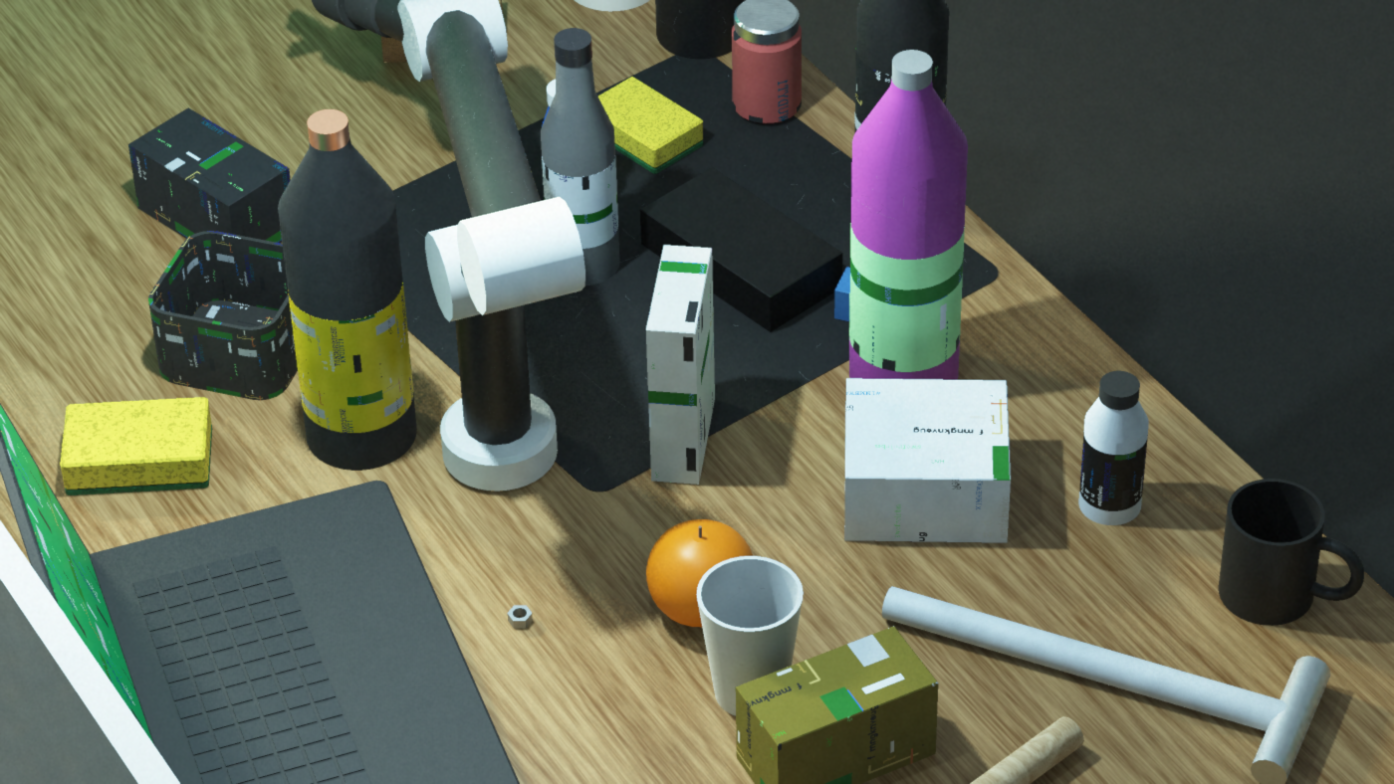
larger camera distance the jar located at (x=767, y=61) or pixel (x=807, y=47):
Pixel (x=807, y=47).
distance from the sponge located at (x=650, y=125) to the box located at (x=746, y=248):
0.20 m.
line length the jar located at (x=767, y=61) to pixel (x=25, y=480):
0.84 m.
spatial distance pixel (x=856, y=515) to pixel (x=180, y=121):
0.72 m.
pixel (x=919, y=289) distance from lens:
2.76 m.
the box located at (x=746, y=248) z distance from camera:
2.94 m.
